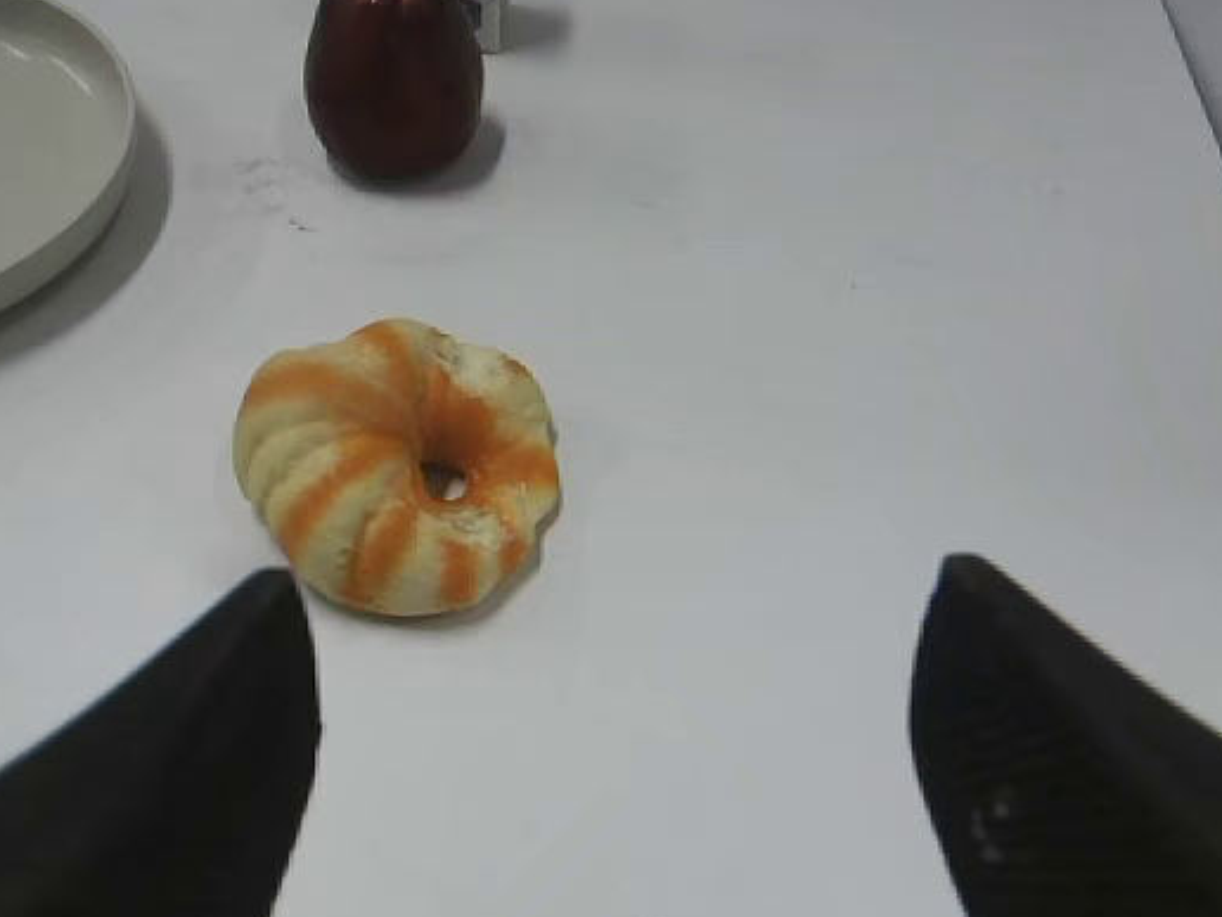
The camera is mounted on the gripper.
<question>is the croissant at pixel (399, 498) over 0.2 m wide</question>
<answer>No.</answer>
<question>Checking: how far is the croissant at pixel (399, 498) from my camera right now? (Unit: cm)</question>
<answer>About 34.6 cm.</answer>
